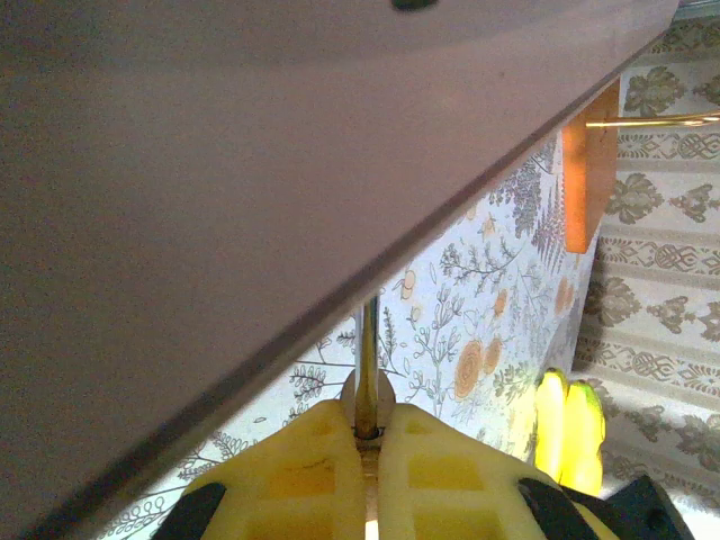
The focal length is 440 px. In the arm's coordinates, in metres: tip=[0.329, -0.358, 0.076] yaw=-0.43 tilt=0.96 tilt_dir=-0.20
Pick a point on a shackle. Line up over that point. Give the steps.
Shackle: pixel (367, 360)
Going straight down, the gripper lands at: (213, 363)
Offset right in the picture ≈ 0.005 m
Offset up in the picture ≈ 0.014 m
Picture right, in the arm's axes = (cos(yaw), sin(yaw)) = (cos(-0.43), sin(-0.43)) = (0.909, -0.417)
Picture up, in the arm's axes = (-sin(yaw), cos(yaw)) = (0.417, 0.909)
Move = offset right × picture right + offset up × picture up = 0.005 × (0.909, -0.417) + 0.014 × (0.417, 0.909) = (0.010, 0.011) m
Target = tip + move = (0.329, -0.358) + (0.010, 0.011) = (0.339, -0.347) m
Length of the move = √(0.010² + 0.011²) = 0.015 m
Lined up to begin with (within 0.02 m)? 0.015 < 0.02, so yes
